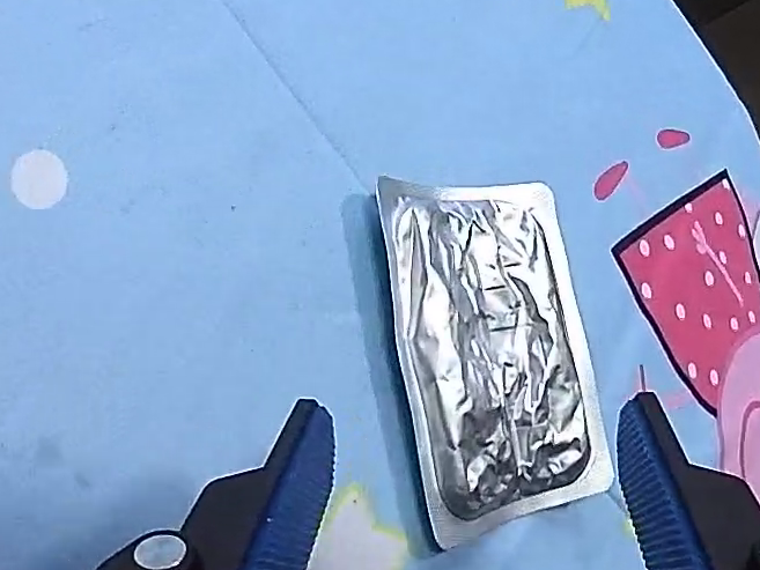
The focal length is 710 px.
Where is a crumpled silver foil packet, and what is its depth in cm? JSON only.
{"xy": [494, 354], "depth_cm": 18.9}
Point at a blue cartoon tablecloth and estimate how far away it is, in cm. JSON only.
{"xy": [38, 304], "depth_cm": 12.2}
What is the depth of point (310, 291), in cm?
17.0
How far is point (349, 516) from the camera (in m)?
0.16
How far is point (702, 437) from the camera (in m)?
0.27
